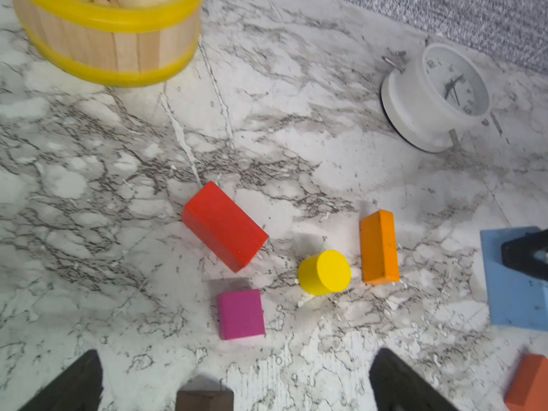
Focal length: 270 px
Q: If a level laser beam moves upward across the image from its bottom, which of the brown block at (x=205, y=408) or the narrow orange block at (x=377, y=227) does it cross first?
A: the brown block
Q: If you traced a finger across the picture starting from its right side, would it hit the brown block at (x=205, y=408) after the narrow orange block at (x=377, y=227)?
A: yes
Q: If crop_x is updated from the narrow orange block at (x=377, y=227)'s center x to the brown block at (x=205, y=408)'s center x, does the crop move toward the left or right?
A: left
Q: To touch the narrow orange block at (x=377, y=227), would the camera have to travel farther than the brown block at (x=205, y=408) is from it?
A: yes
